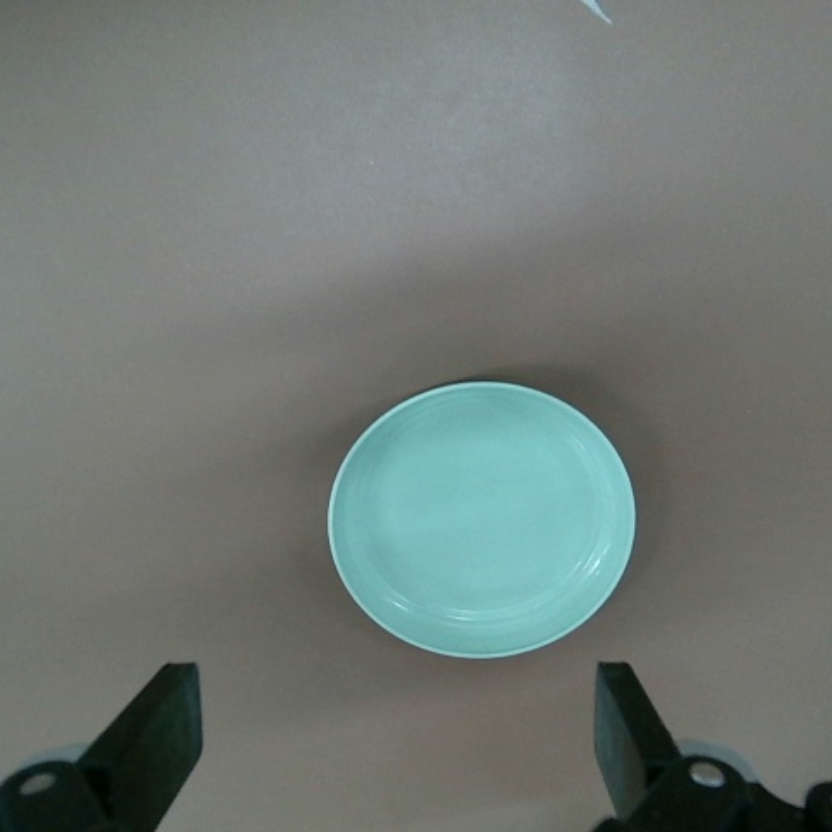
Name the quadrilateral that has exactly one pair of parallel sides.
trapezoid (trapezium)
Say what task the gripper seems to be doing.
possibly reaching for a plate
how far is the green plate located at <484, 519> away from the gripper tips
29.1 centimeters
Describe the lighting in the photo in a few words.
dim, with soft shadows
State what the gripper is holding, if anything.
nothing
